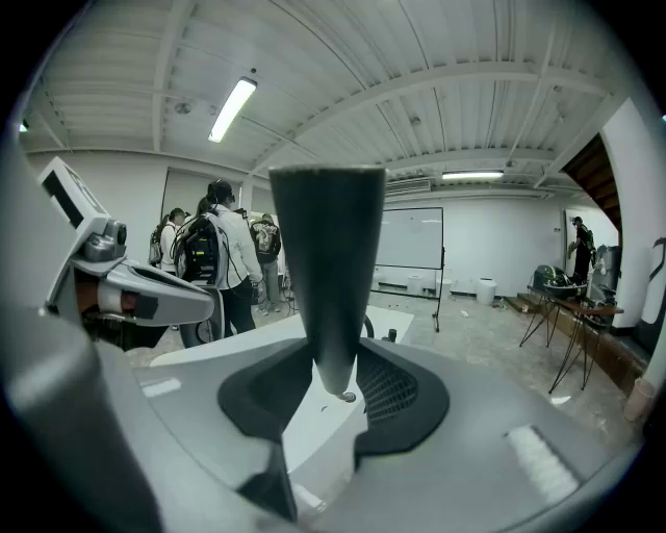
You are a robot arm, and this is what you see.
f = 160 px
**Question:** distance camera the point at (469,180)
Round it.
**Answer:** 2.75 meters

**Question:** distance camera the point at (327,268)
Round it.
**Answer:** 0.06 meters

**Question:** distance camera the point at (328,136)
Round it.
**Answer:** 2.05 meters

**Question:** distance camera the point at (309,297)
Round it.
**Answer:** 0.07 meters

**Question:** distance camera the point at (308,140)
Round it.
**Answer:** 2.11 meters

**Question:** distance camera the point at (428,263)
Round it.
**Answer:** 2.03 meters

